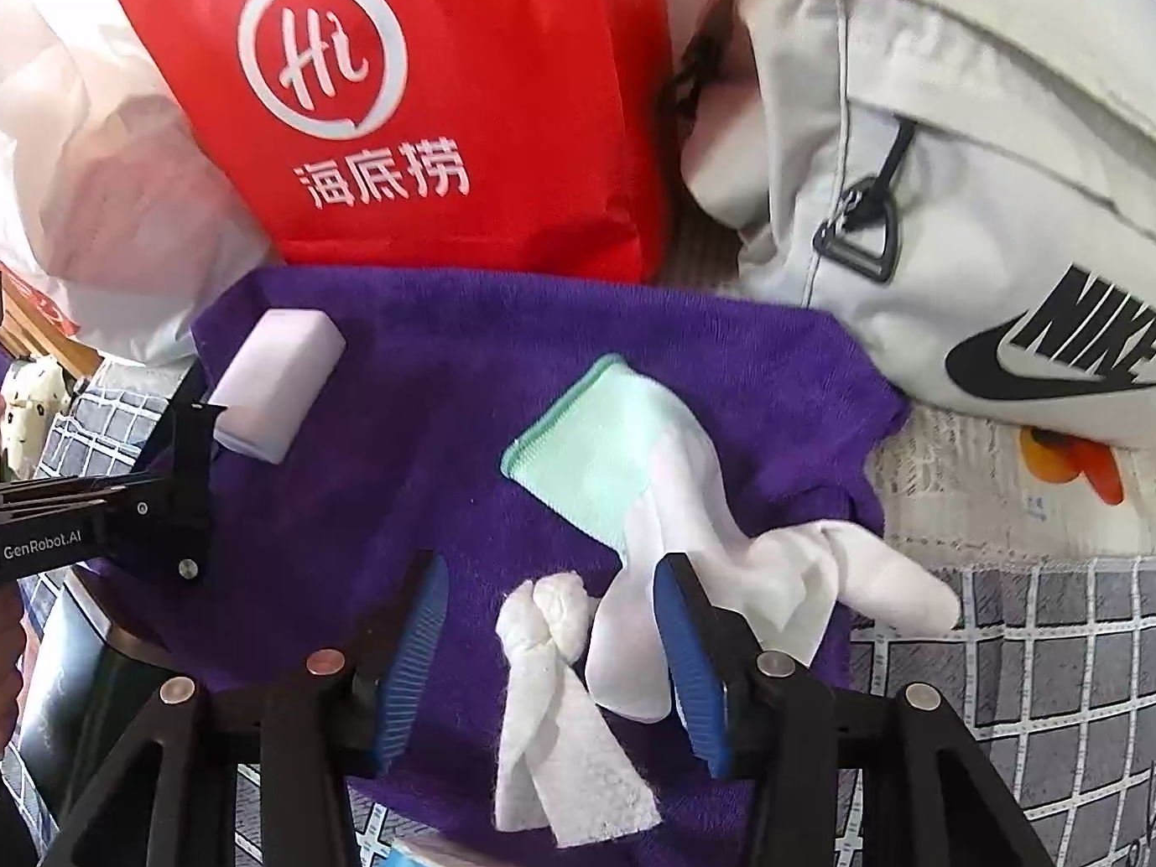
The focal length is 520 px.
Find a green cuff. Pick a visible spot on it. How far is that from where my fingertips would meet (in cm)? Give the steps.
Where the fingertips would meet: pixel (555, 574), depth ≈ 12.9 cm
Green cuff: pixel (625, 466), depth ≈ 18.2 cm
Forward = object depth - fingertip depth = 18.2 - 12.9 = 5.3 cm
Right of the fingertips ≈ 2.5 cm
Down from the fingertips ≈ -2.4 cm
Distance = √(forward² + right² + down²) = √(5.3² + 2.5² + (-2.4)²) = 6.3 cm
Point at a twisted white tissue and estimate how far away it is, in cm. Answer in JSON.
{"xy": [549, 667], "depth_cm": 15.0}
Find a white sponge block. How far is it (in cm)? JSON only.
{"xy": [277, 378], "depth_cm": 23.1}
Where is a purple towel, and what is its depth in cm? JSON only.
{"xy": [457, 399], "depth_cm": 23.4}
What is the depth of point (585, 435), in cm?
19.9
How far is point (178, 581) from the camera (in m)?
0.21
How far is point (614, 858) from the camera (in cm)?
10.5
